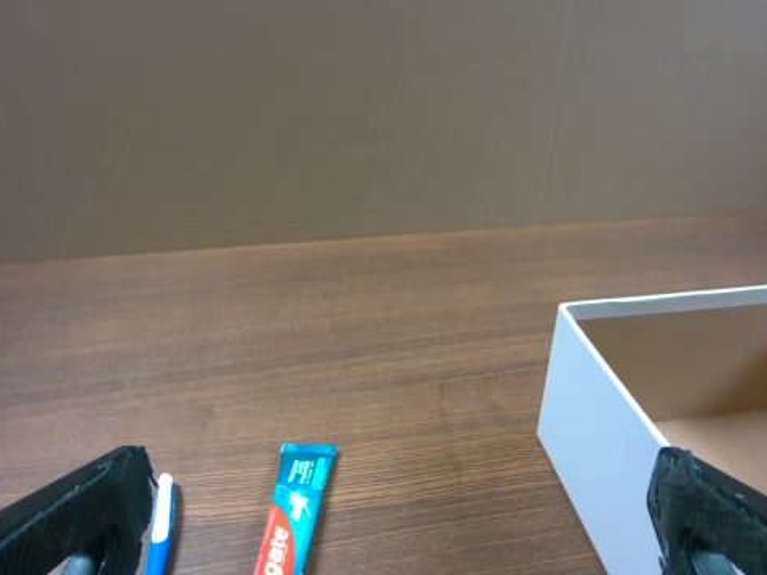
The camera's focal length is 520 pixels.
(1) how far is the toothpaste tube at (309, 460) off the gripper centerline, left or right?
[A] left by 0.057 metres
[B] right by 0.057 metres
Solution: [A]
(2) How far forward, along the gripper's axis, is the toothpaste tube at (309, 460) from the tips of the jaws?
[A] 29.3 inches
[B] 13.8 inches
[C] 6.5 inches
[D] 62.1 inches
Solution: [C]
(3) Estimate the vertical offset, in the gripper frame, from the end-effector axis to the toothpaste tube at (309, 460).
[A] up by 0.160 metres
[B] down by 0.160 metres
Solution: [B]
